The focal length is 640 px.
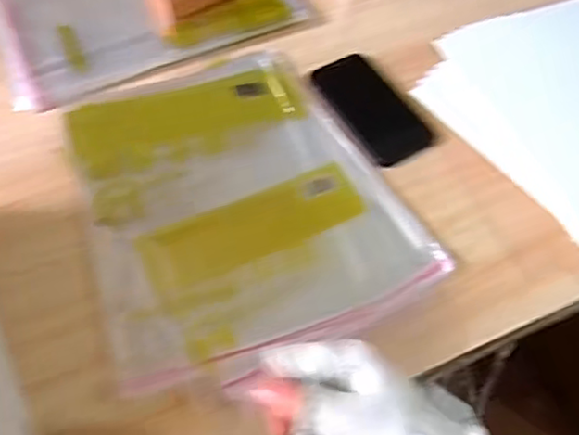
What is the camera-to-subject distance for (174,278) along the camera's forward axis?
57.9 cm

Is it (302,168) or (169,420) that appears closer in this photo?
(169,420)

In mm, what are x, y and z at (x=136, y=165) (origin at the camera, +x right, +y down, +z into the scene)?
(-152, -52, 641)

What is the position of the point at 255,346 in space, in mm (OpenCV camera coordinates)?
(-28, 108, 540)

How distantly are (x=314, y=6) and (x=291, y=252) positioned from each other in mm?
335

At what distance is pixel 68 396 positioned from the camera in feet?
1.701

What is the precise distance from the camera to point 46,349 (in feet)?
1.760

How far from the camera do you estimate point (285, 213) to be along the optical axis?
2.035ft

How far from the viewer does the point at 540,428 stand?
1301 mm

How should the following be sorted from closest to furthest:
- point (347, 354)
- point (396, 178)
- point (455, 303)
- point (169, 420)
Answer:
point (347, 354), point (169, 420), point (455, 303), point (396, 178)

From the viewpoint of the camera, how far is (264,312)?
0.563m

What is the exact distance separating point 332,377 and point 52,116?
17.73 inches

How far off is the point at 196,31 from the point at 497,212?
1.278ft

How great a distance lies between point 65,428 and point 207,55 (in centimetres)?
42.2

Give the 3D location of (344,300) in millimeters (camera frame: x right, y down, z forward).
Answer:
(49, 74, 575)

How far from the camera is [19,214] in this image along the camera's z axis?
0.603 meters

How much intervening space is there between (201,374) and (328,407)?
204mm

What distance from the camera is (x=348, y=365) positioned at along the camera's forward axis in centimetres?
36.9

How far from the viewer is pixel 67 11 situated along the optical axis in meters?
0.823

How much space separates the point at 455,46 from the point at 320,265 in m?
0.289

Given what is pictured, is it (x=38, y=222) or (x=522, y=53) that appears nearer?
(x=38, y=222)

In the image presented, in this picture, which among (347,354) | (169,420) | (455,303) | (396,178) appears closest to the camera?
(347,354)

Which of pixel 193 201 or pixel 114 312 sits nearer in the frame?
pixel 114 312
